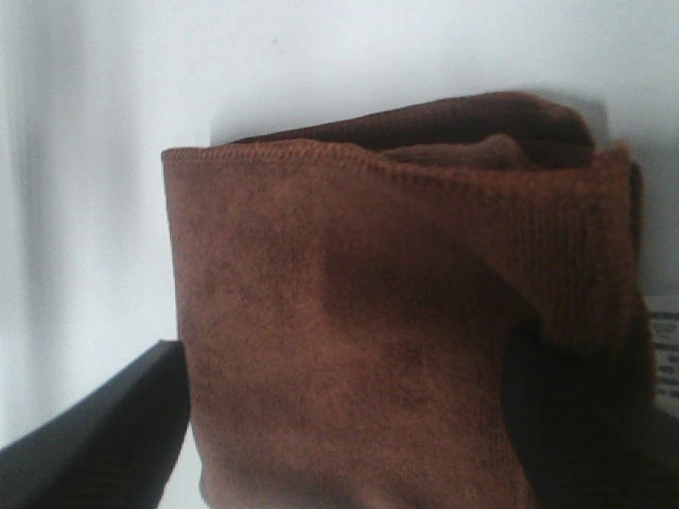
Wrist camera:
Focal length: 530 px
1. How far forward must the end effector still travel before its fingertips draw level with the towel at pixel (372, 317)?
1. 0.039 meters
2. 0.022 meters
2. 0.022 meters
